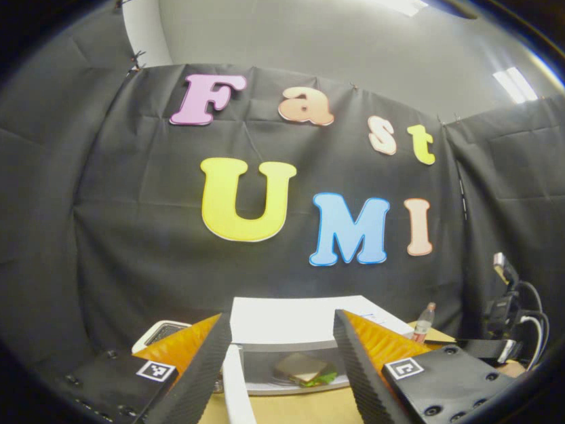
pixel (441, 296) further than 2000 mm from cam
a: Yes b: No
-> b
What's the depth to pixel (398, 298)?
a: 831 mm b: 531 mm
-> a
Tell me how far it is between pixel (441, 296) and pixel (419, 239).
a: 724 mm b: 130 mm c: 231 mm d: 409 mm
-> d
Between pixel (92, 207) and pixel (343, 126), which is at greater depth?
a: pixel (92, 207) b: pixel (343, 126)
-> b
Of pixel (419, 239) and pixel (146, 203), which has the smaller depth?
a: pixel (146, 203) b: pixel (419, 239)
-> a
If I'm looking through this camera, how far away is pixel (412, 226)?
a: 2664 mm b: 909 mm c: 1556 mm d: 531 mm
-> b
